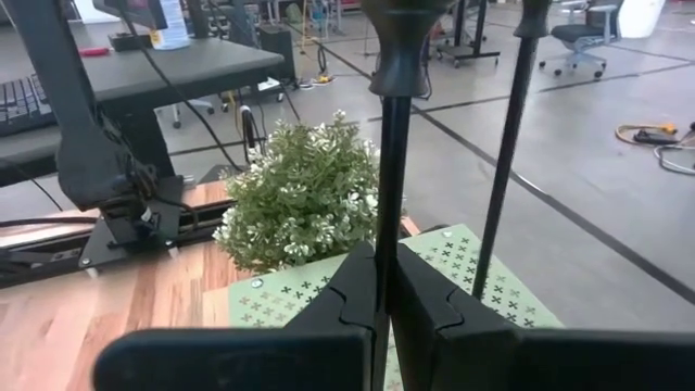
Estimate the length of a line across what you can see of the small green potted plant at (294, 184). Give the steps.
Physical size ≈ 13.4 cm
Endpoints: (283, 123), (308, 262)
Apparent size = √((308 - 283)² + (262 - 123)²) = 141 px
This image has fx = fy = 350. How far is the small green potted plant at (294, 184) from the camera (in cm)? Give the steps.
Depth = focal length × physical size / apparent size = 350 × 13.4 / 141 = 33.3 cm
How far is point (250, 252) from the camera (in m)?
0.31
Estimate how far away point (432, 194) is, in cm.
209.3
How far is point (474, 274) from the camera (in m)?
0.28
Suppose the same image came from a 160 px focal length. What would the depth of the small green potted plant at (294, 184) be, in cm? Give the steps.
Depth = focal length × physical size / apparent size = 160 × 13.4 / 141 = 15.2 cm
